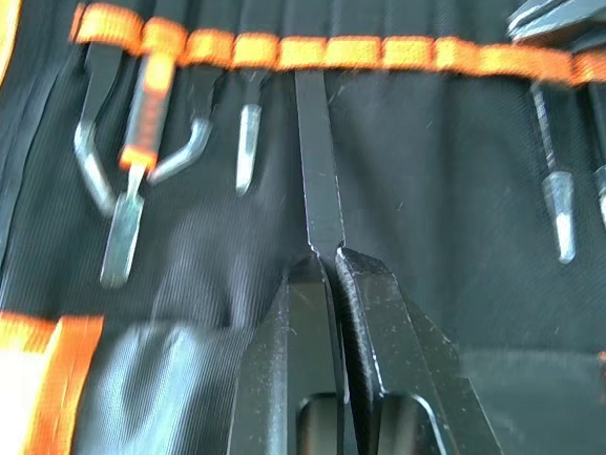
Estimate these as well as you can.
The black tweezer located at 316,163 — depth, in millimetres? 109
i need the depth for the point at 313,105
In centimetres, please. 12.2
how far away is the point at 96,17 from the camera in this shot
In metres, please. 0.126
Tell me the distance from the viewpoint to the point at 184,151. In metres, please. 0.124
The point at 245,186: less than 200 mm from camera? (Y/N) Y
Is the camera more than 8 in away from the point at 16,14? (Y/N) N
